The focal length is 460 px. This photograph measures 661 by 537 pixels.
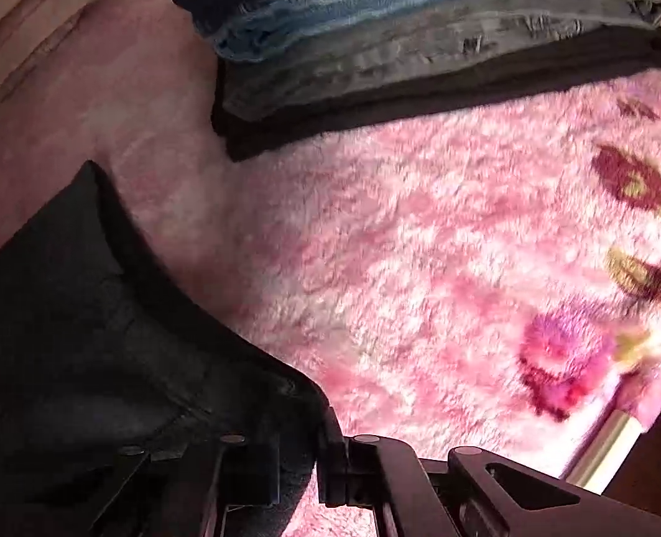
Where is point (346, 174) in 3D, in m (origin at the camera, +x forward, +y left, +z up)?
(0.274, -0.010, 0.056)

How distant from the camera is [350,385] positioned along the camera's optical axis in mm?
231

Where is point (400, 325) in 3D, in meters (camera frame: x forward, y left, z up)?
(0.237, -0.036, -0.029)

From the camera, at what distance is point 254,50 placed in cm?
25.6

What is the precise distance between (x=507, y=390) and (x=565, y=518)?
15.7 centimetres

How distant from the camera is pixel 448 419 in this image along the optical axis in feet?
0.688

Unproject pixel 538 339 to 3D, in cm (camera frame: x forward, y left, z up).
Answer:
(21.6, -10.5, -3.3)

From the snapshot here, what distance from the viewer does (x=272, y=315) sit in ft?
0.852

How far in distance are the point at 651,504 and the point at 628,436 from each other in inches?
1.48

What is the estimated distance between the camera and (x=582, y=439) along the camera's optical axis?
18.7 centimetres

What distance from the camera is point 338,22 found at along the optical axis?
0.805 feet

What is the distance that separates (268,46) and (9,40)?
530 mm

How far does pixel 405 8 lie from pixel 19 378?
0.342 meters

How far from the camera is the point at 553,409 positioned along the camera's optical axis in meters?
0.197

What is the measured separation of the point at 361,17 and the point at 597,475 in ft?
0.890

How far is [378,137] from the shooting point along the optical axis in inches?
10.80

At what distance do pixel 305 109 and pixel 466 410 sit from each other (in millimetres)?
194

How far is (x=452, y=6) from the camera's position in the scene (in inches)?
9.40
